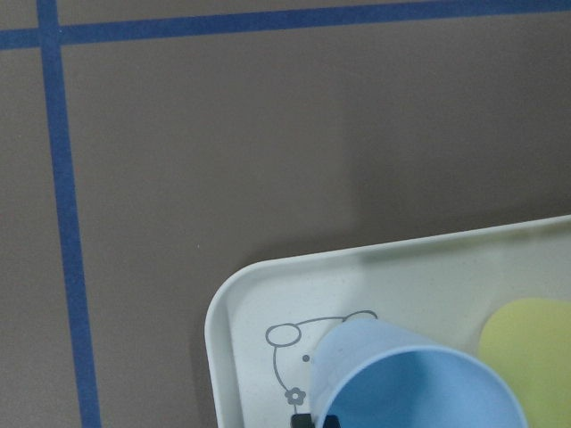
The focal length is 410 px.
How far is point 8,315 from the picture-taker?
0.683 feet

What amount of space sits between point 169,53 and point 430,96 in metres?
0.140

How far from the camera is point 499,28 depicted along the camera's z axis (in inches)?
8.97

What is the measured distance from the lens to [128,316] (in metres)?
0.213

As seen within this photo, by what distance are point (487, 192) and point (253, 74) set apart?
142 mm

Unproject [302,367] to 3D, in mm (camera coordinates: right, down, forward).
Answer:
(9, 80, 219)

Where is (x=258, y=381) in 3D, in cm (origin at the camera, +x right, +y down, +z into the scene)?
(-1.4, 8.6, 21.7)

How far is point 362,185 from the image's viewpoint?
8.75 inches

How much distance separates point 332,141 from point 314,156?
0.041ft

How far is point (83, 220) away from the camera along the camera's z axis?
211 mm

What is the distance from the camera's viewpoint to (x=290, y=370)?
21.8 centimetres

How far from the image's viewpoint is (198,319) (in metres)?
0.215

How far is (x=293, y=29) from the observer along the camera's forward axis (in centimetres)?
21.9

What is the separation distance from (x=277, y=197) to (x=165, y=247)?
0.063m

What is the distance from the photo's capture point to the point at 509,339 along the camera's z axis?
0.222 meters

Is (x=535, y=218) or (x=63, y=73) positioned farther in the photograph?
(x=535, y=218)

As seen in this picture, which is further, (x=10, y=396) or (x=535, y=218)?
(x=535, y=218)

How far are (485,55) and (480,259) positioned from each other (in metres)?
0.112

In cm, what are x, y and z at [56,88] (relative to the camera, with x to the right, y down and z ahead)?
(-11.6, -6.5, 21.0)
